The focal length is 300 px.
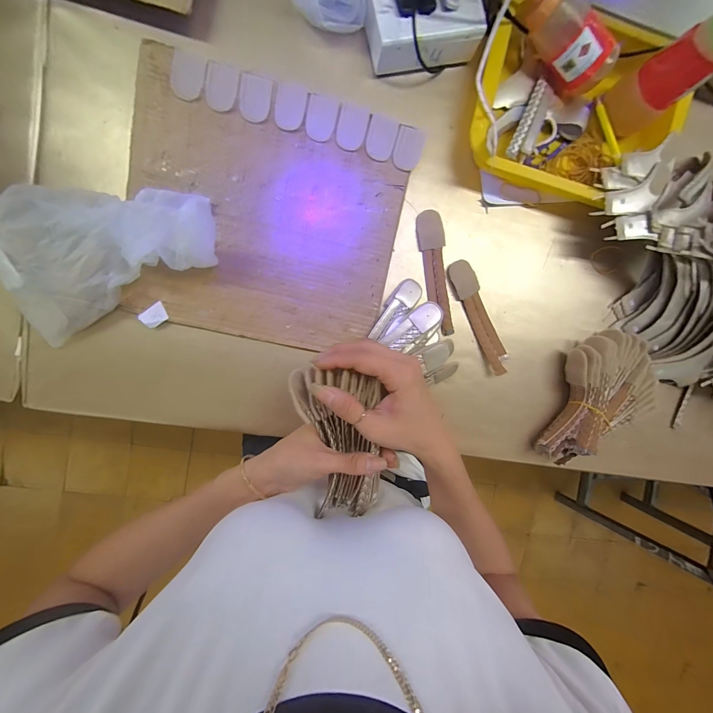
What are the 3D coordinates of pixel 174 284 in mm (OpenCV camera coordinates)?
(-212, -83, 350)

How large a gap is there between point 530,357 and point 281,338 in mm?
334

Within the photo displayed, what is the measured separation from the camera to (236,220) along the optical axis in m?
0.351

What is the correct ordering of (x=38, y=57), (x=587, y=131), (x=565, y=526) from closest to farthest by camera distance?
(x=38, y=57)
(x=587, y=131)
(x=565, y=526)

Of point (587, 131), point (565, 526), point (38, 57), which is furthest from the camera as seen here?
point (565, 526)

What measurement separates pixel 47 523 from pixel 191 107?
1.452 meters

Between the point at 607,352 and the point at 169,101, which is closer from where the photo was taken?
the point at 169,101

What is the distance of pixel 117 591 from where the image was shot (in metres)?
0.268

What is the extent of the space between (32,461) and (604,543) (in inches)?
86.61

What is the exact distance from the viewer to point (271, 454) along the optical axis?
0.289m

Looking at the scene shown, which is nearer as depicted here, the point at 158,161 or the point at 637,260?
the point at 158,161

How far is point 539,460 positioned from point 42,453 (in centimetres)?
144.2

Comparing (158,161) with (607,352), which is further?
(607,352)

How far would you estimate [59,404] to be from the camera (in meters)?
0.352

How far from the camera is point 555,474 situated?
4.177 feet

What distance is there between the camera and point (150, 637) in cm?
16.4

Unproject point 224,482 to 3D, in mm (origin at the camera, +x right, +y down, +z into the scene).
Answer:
(-130, 124, 296)

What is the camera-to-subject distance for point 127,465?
1035 millimetres

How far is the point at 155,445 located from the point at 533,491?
1.489m

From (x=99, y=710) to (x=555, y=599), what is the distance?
172.4cm

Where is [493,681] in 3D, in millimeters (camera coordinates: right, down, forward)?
(75, 179, 166)

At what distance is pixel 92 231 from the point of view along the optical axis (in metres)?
0.290

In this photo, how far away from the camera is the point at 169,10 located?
12.26 inches
